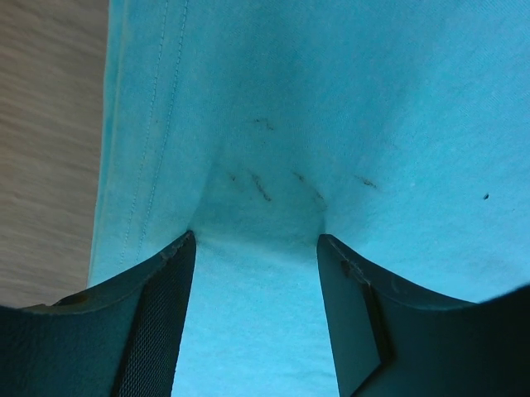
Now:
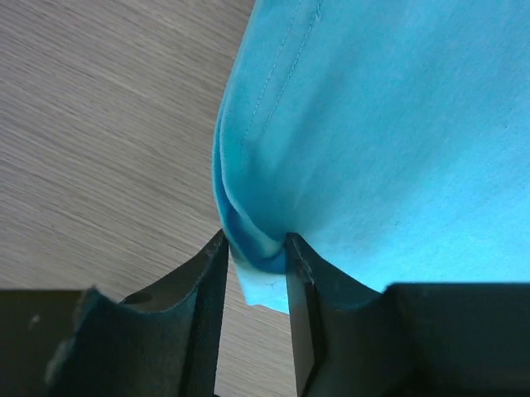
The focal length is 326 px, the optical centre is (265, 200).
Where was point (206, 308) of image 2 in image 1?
on the gripper
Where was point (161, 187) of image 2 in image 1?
out of view
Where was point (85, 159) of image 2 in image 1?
out of view
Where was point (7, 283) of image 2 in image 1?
out of view
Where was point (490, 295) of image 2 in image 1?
on the gripper
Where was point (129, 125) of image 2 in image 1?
out of view
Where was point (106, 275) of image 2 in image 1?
out of view
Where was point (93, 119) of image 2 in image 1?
out of view
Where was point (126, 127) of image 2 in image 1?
out of view
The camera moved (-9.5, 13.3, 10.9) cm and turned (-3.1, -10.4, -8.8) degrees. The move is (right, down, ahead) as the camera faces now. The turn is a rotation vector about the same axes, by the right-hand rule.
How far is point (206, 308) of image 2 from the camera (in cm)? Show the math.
Match in image 1: it moves with the camera, so can't triangulate
Estimated depth ~ 8.4 cm
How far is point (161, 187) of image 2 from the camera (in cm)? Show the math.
Match in image 1: out of view, so can't triangulate
Estimated depth ~ 15.2 cm
